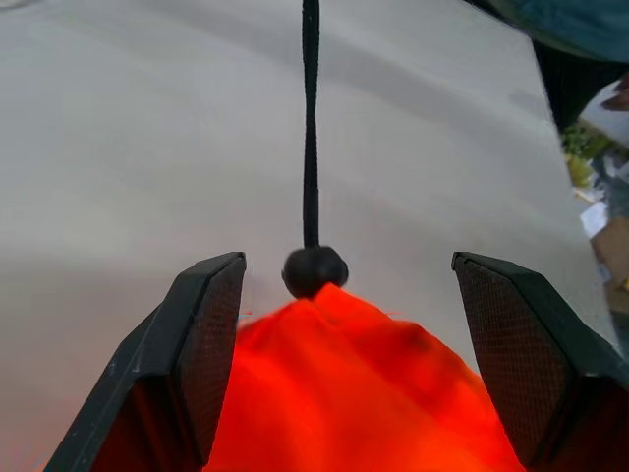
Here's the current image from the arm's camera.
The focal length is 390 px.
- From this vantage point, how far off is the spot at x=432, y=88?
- roughly 335 mm
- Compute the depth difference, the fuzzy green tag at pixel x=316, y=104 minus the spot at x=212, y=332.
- no fuzzy green tag in view
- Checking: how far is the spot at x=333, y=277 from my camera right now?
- roughly 109 mm
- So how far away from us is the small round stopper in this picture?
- roughly 109 mm
